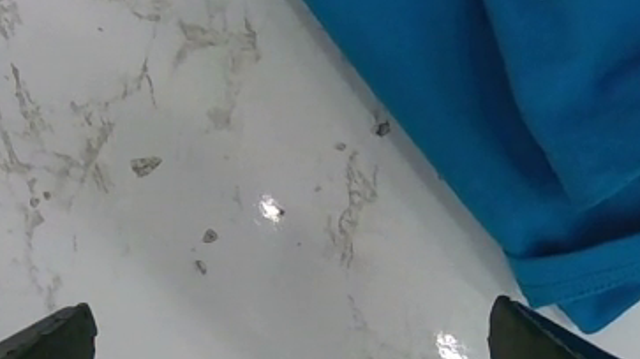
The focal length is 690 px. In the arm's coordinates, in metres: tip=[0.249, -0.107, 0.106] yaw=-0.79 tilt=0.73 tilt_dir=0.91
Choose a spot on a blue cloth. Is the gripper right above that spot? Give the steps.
Blue cloth: at (593, 4)
Where the gripper would land: (321, 244)
Gap right in the image ≈ 0.085 m
Gap up in the image ≈ 0.079 m
Image right, in the arm's axes = (cos(yaw), sin(yaw)) = (cos(-0.79), sin(-0.79)) = (0.704, -0.710)
Image up, in the arm's axes = (-sin(yaw), cos(yaw)) = (0.710, 0.704)
Move = gap right × image right + gap up × image up = 0.085 × (0.704, -0.710) + 0.079 × (0.710, 0.704) = (0.116, -0.005) m
New position = tip + move = (0.249, -0.107) + (0.116, -0.005) = (0.365, -0.112) m
Distance to move = √(0.116² + (-0.005)²) = 0.116 m
Lined up (within 0.02 m)? 0.116 ≥ 0.02, so no
